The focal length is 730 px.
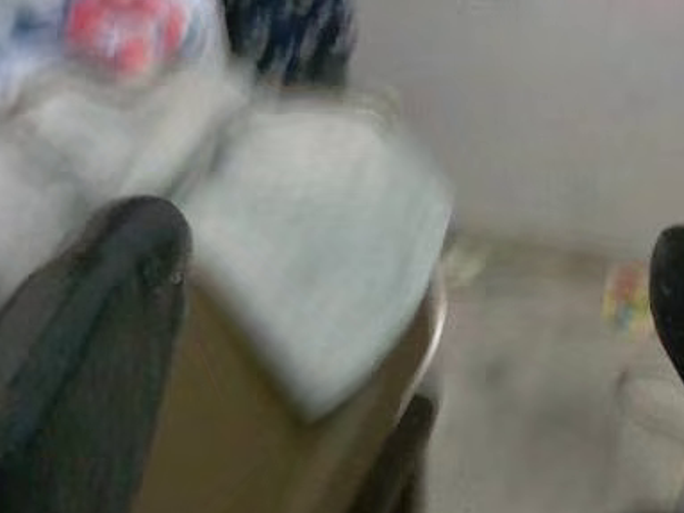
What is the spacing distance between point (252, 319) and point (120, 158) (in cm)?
9.6

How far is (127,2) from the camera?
0.401 m

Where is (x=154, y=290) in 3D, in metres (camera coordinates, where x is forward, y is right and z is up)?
(0.090, -0.023, -0.004)

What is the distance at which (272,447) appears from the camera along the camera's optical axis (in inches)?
13.39

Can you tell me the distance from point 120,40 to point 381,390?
25.2cm

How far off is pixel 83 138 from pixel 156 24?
177mm

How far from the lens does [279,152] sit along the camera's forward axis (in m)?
0.366

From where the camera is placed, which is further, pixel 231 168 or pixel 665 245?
pixel 231 168

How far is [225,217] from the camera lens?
333 millimetres

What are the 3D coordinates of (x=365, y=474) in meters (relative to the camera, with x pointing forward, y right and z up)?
(0.428, 0.014, -0.126)

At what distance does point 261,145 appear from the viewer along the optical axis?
36.7 cm

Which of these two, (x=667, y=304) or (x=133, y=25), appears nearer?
(x=667, y=304)

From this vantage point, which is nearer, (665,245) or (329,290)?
(665,245)

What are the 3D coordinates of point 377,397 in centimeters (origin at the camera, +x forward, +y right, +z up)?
(43.5, 2.2, -8.3)

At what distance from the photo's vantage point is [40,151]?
0.823ft

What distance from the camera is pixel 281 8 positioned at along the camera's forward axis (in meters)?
1.083

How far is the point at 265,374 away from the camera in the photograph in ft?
1.110

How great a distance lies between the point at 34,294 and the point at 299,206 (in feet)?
0.931

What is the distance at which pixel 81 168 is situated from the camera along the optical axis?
0.845 ft

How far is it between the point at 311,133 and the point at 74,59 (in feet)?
0.434

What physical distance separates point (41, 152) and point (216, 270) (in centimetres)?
9.4
